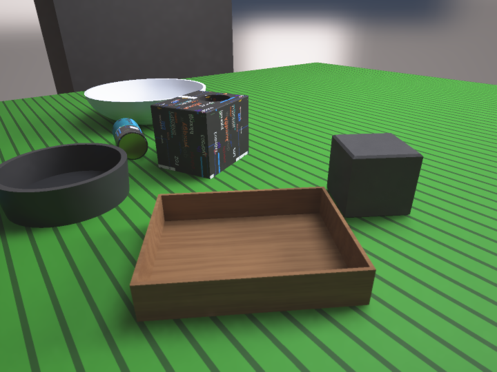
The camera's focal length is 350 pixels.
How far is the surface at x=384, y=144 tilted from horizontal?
Around 0°
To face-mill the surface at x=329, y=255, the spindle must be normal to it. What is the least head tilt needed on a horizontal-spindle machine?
Around 90°
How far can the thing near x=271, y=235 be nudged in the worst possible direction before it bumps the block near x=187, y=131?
Around 6.0 cm
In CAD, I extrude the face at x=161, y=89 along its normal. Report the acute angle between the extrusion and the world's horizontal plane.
Around 34°
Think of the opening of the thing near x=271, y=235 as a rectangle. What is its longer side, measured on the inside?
Around 9.8 cm
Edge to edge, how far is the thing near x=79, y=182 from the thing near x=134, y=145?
Around 2.4 cm
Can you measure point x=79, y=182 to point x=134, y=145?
Around 10.1 cm
